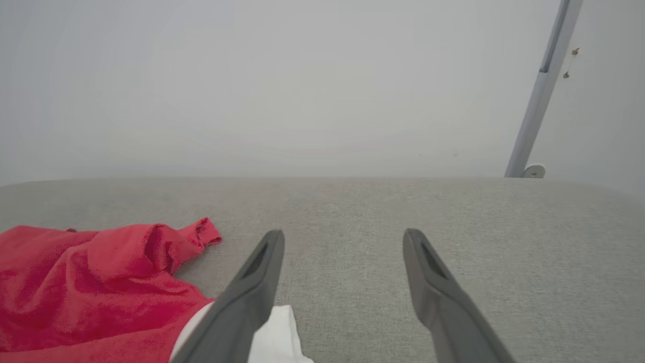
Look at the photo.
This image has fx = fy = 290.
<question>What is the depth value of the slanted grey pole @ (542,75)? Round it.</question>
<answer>Its depth is about 0.50 meters.</answer>
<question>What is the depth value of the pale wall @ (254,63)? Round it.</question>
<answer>Its depth is about 0.49 meters.</answer>
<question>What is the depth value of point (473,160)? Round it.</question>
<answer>Its depth is about 0.57 meters.</answer>
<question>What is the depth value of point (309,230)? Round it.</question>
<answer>Its depth is about 0.33 meters.</answer>
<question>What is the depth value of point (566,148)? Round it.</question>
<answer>Its depth is about 0.58 meters.</answer>
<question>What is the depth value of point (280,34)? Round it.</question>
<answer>Its depth is about 0.47 meters.</answer>
